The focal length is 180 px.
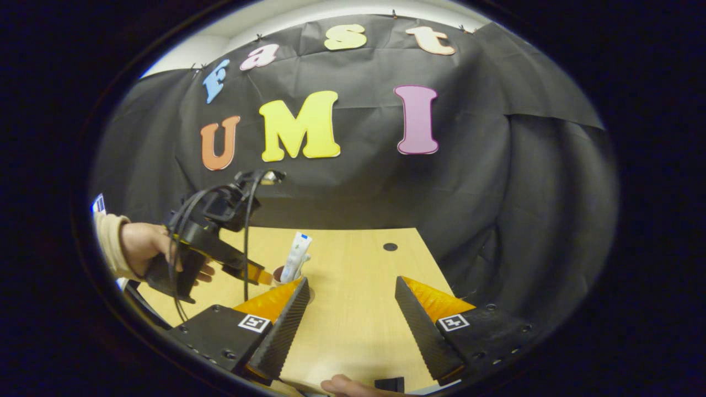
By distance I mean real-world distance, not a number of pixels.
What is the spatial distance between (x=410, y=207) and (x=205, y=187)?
3.738 ft

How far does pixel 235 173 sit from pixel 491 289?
1453mm

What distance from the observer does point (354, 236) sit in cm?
72.3

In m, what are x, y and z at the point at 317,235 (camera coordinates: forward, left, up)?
(0.730, 0.152, -0.151)

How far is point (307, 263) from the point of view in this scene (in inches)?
21.22

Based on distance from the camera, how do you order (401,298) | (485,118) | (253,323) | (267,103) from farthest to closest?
(267,103) → (485,118) → (401,298) → (253,323)

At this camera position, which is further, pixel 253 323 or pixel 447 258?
pixel 447 258

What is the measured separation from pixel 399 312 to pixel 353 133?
0.66m

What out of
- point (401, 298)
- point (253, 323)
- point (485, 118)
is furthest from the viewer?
point (485, 118)

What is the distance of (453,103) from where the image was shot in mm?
518

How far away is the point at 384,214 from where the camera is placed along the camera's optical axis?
73.6 cm

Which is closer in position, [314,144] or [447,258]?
[314,144]

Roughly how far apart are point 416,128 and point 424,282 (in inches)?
22.91

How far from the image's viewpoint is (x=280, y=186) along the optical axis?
0.72 meters

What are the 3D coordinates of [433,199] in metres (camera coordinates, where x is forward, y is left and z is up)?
(0.678, -0.326, 0.023)

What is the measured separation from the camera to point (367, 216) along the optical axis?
74.6cm

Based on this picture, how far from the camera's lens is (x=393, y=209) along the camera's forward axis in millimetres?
721

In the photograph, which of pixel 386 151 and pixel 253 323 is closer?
pixel 253 323

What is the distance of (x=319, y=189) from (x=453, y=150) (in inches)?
22.53

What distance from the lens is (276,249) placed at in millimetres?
612

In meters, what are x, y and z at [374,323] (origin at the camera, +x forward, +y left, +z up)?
(0.310, -0.045, -0.302)

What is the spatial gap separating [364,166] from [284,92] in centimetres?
53.3

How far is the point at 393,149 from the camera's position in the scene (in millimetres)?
609
